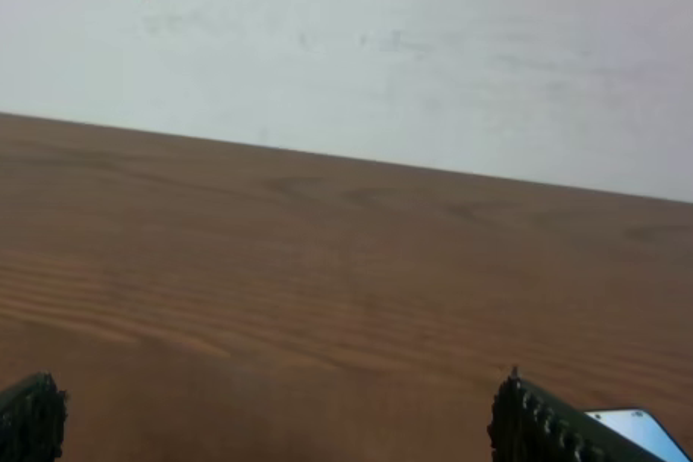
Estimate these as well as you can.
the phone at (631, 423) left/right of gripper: right
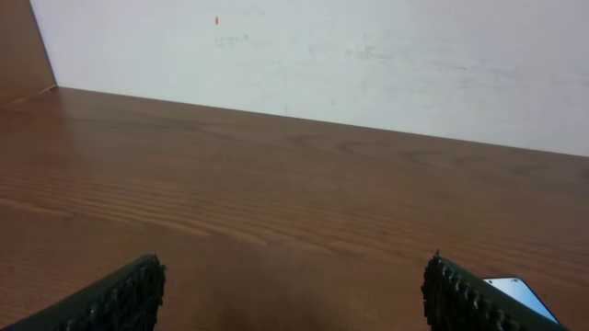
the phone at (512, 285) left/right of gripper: right
